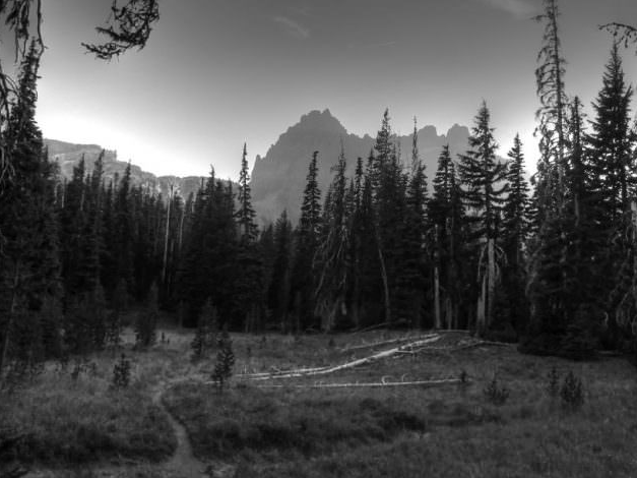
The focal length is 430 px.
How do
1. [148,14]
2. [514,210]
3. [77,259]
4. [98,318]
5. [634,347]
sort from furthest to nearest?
[77,259], [514,210], [98,318], [634,347], [148,14]

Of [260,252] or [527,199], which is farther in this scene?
[260,252]

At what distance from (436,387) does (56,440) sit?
14.6 meters

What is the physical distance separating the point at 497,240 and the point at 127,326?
40.4 metres

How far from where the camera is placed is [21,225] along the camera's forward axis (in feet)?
44.6

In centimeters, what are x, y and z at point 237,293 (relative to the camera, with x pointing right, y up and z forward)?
(-927, -623, 4952)

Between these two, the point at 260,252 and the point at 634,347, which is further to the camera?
the point at 260,252

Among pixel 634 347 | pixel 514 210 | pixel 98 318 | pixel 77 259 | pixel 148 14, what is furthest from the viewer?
pixel 77 259

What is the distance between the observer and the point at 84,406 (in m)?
15.2

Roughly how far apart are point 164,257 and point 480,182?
50703mm

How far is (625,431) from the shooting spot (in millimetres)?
10158

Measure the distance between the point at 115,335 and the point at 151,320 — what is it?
2691mm

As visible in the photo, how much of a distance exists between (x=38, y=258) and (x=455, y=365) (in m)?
23.4

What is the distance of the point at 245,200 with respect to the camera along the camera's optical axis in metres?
53.5

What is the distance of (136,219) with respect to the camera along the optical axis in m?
74.0

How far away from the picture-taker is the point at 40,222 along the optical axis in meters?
15.5

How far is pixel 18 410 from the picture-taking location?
1438 centimetres

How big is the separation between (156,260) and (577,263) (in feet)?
196

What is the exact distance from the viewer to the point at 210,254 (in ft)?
180

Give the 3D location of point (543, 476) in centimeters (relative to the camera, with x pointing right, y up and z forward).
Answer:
(412, -435, 777)

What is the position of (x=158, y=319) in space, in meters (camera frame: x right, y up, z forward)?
(-20.51, -10.42, 55.99)

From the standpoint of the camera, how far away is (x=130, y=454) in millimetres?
12689

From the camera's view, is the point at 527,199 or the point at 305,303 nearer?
the point at 527,199
